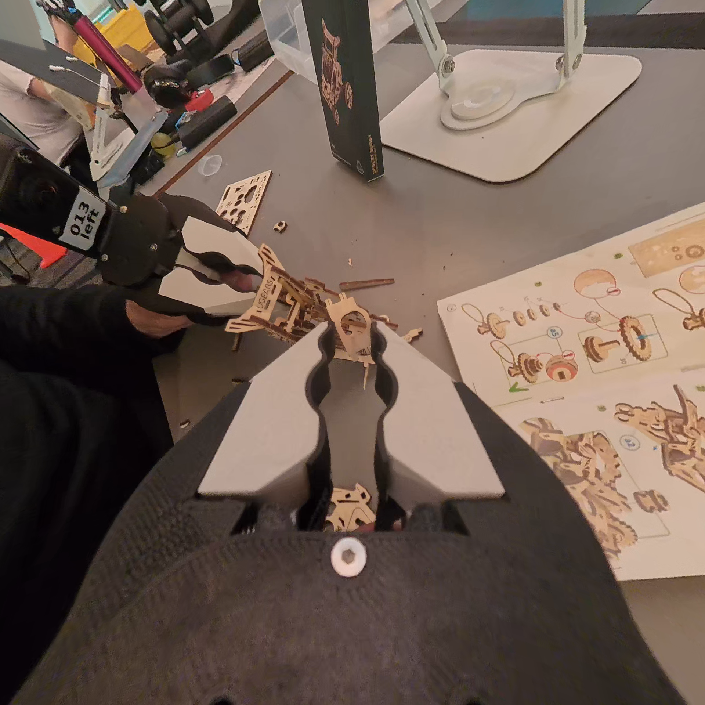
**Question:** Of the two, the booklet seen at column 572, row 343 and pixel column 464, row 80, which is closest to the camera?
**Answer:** The booklet seen at column 572, row 343

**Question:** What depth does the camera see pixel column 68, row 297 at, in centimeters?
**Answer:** 30.8cm

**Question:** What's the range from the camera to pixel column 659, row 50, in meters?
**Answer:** 0.263m

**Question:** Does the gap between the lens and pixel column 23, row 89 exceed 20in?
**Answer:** Yes

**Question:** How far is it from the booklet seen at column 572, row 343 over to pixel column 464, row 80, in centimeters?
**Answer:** 35.4cm

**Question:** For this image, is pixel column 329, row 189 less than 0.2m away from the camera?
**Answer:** No

